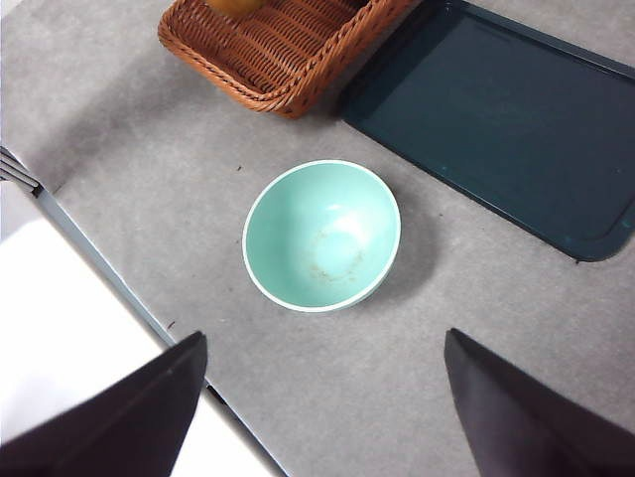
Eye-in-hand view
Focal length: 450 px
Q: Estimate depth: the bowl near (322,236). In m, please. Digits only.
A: 0.383
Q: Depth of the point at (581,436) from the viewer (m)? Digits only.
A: 0.072
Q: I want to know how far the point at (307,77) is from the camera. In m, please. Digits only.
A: 0.375
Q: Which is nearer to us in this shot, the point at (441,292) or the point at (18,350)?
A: point at (441,292)
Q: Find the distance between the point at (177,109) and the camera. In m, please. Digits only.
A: 0.482
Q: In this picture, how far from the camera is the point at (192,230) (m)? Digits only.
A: 0.421
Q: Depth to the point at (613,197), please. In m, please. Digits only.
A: 0.331
